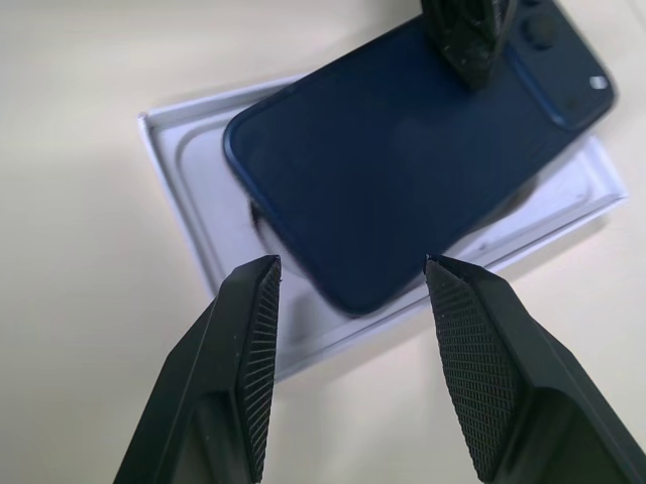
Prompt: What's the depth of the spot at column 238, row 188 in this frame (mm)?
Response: 136 mm

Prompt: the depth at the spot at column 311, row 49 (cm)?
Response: 16.1 cm

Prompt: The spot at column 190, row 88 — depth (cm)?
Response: 14.3 cm

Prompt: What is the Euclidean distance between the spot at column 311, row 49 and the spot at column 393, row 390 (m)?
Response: 0.133 m

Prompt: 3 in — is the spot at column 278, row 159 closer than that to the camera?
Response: Nope

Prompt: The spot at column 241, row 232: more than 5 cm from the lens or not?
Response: Yep

